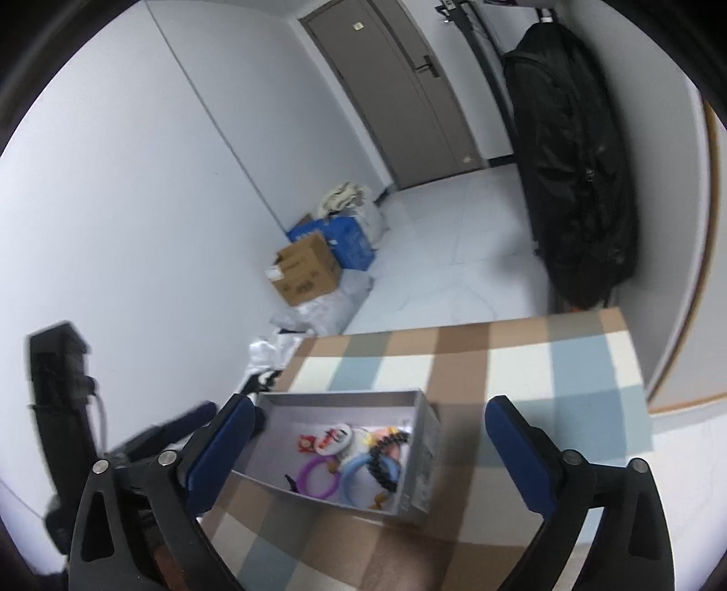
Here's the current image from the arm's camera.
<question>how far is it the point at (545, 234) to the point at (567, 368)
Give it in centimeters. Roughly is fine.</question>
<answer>27 cm</answer>
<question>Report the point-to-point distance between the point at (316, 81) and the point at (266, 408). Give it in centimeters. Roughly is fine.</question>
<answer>244 cm</answer>
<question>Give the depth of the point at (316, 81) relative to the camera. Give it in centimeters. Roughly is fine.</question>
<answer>164 cm</answer>
